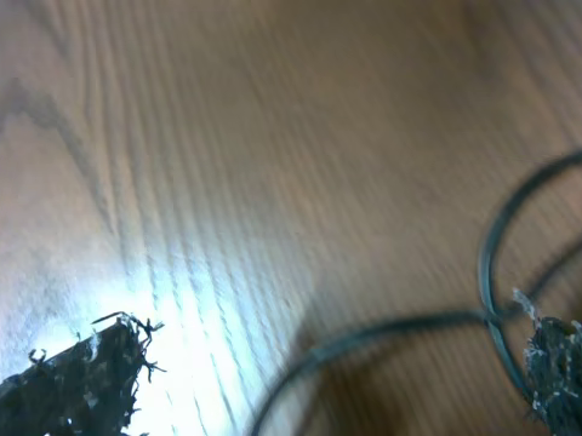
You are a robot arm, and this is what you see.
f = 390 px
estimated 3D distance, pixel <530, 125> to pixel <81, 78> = 8.7 inches
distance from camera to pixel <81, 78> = 8.3 inches
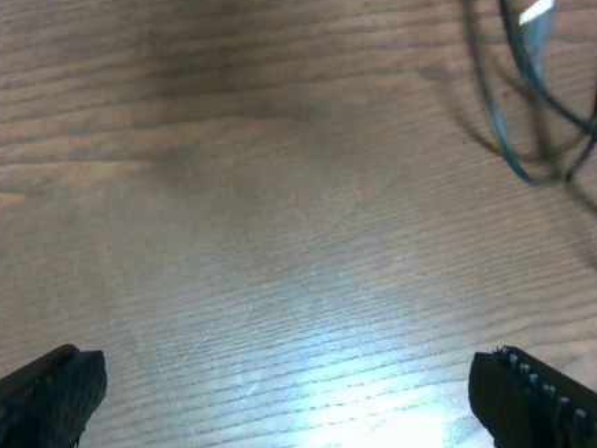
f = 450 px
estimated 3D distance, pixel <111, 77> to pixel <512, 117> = 9.5 inches
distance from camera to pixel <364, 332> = 10.4 inches
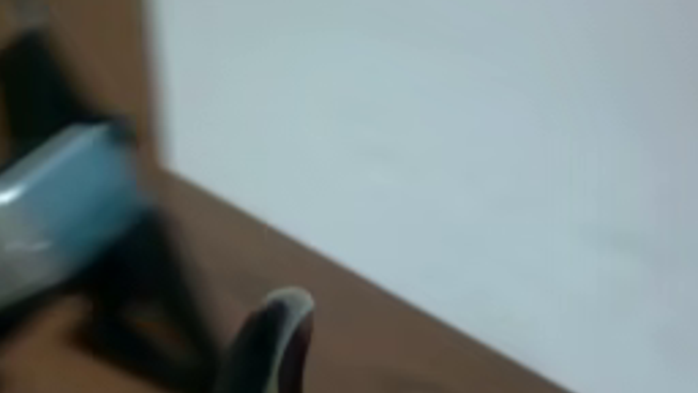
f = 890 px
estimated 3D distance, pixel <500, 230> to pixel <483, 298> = 2.8 inches
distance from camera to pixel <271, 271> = 36.2 inches
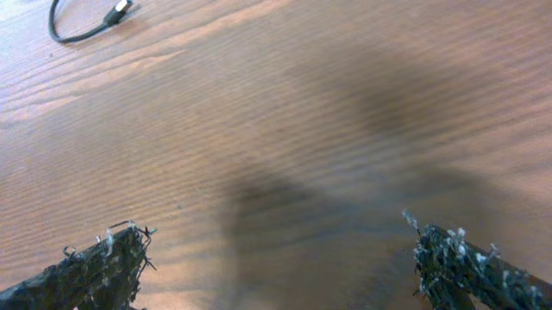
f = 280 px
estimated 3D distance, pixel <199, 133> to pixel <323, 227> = 4.0 inches
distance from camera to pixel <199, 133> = 7.2 inches
